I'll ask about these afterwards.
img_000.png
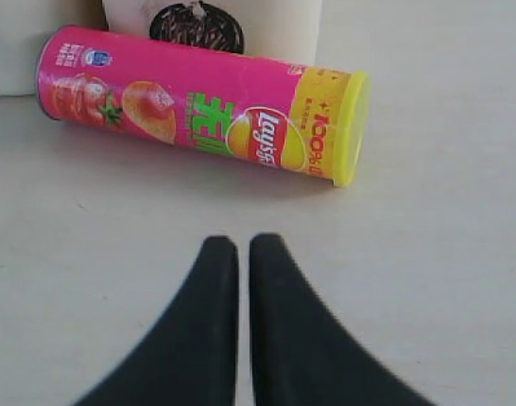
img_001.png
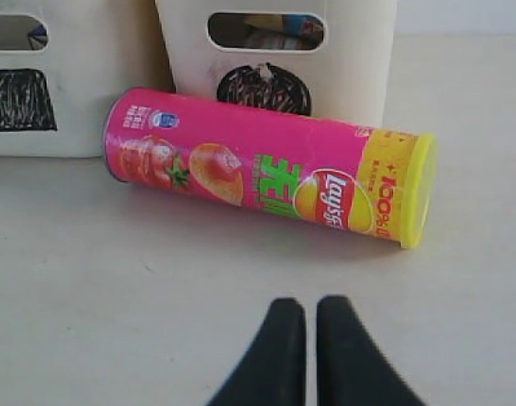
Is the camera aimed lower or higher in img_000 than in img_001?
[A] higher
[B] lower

[B]

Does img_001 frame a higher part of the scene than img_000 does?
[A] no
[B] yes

[B]

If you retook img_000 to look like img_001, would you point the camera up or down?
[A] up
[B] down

[A]

